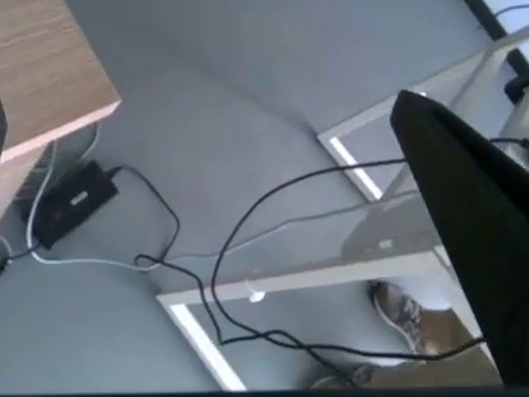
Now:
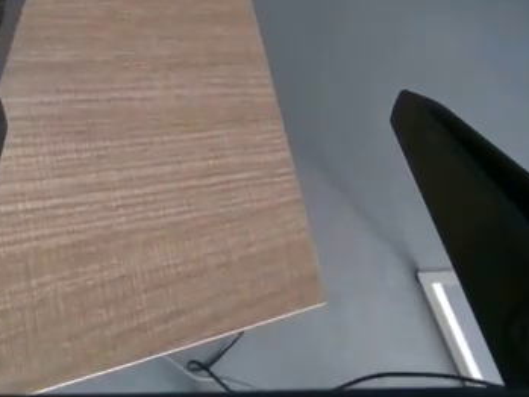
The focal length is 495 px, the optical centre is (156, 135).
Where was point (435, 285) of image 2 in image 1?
[332, 140]
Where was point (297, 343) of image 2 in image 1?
[230, 221]
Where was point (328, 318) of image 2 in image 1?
[251, 194]
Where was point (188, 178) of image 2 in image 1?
out of view
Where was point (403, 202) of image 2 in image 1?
[289, 80]
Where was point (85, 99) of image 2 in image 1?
out of view
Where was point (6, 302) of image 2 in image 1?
out of view
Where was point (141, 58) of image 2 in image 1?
out of view
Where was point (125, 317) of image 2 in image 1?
out of view
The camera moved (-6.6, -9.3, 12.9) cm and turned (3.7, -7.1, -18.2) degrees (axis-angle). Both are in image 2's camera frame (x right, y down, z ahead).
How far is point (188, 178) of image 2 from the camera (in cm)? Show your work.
In image 1: out of view, so can't triangulate
Depth by eye ≈ 25.1 cm
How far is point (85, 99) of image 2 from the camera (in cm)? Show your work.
In image 1: out of view, so can't triangulate
Depth by eye ≈ 24.1 cm
